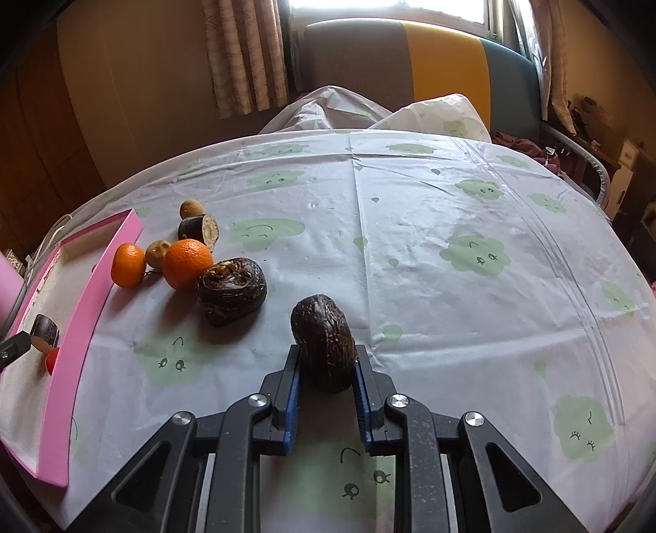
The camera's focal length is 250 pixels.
- In this picture, how far from the camera is pixel (317, 406)?
A) 2.2 centimetres
B) 6.5 centimetres
C) 11.3 centimetres
D) 3.8 centimetres
- C
- In this picture, how far from the camera is pixel (525, 238)?
A) 17.8 centimetres
B) 32.8 centimetres
- A
- In this picture, how far from the camera is pixel (239, 376)?
A) 8.5 centimetres
B) 5.7 centimetres
C) 12.6 centimetres
D) 18.8 centimetres
- C
- In this picture, how far from the camera is pixel (292, 400)?
A) 8.0 centimetres
B) 4.9 centimetres
C) 3.0 centimetres
- A
- In this picture, how far from the camera is pixel (508, 153)?
A) 17.7 centimetres
B) 31.0 centimetres
- B
- In this picture, how far from the camera is pixel (156, 191)?
A) 5.2 centimetres
B) 30.1 centimetres
C) 16.7 centimetres
D) 9.3 centimetres
- B
- what's the real distance pixel (317, 406) to pixel (525, 238)
A) 22.6 centimetres
B) 47.3 centimetres
- A
